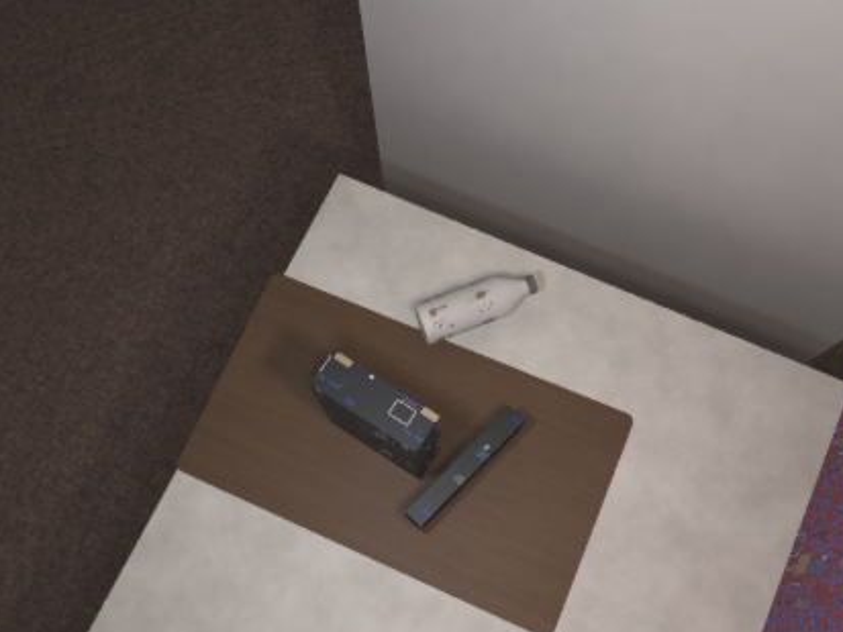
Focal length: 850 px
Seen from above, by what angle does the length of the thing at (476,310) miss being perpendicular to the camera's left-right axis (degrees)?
73

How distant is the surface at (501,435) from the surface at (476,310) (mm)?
191

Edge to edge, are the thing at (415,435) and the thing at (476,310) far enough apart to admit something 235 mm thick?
No

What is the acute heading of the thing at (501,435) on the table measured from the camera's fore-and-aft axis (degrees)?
48

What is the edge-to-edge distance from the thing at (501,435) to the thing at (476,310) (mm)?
136

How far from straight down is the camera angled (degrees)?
19

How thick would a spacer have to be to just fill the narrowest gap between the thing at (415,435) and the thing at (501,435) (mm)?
22

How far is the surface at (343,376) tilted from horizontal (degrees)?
0

